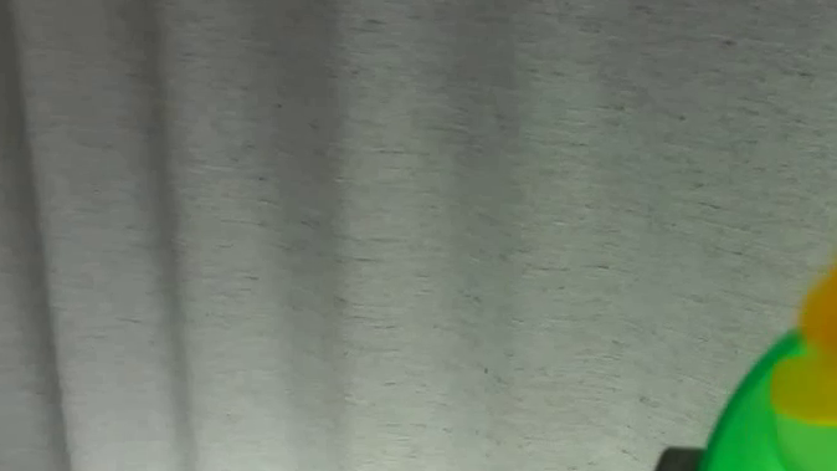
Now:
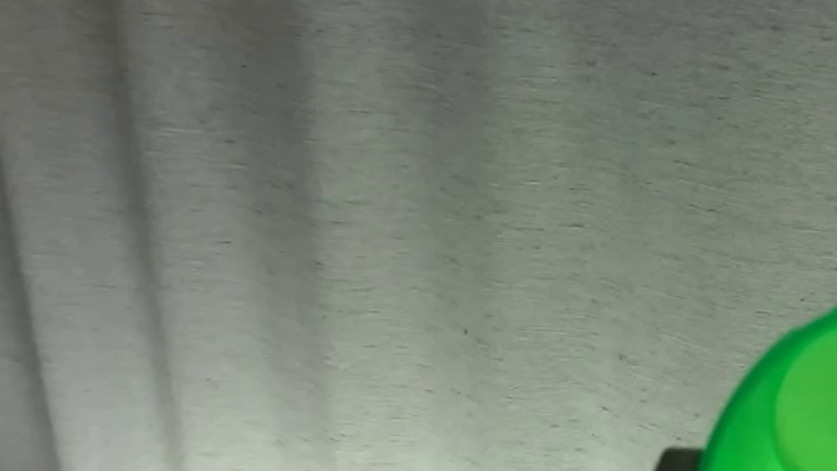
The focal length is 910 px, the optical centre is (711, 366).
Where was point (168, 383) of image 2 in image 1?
[187, 418]
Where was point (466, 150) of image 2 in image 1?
[494, 191]
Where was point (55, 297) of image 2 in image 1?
[80, 330]
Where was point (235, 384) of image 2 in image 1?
[254, 420]
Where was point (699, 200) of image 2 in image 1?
[725, 243]
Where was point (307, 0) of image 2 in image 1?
[344, 43]
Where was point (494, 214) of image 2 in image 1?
[520, 254]
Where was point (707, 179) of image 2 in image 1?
[733, 222]
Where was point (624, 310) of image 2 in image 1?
[646, 351]
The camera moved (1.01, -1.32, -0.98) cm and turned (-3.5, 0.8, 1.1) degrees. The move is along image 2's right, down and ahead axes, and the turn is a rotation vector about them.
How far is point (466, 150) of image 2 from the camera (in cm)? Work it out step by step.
In image 1: (494, 191)
Lens distortion: small
Corrected for the turn = (494, 191) rotated by (3.5, -0.8, -1.1) degrees = (474, 136)
Disparity in y = 136 - 150 = -14 px
Pixels from centre = 136 - 366 = -230 px
Depth = (focal length * move down - pixels from centre * move ahead) / disparity = (910 * (-1.32) - (-230) * (-0.98)) / (-14) = (-1201.2 - 225.4) / (-14) = -1426.6 / (-14) = 101.9 cm
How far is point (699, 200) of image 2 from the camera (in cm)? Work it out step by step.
In image 1: (725, 243)
Lens distortion: small
Corrected for the turn = (725, 243) rotated by (3.5, -0.8, -1.1) degrees = (709, 186)
Disparity in y = 186 - 200 = -14 px
Pixels from centre = 186 - 366 = -180 px
Depth = (focal length * move down - pixels from centre * move ahead) / disparity = (910 * (-1.32) - (-180) * (-0.98)) / (-14) = (-1201.2 - 176.4) / (-14) = -1377.6 / (-14) = 98.4 cm
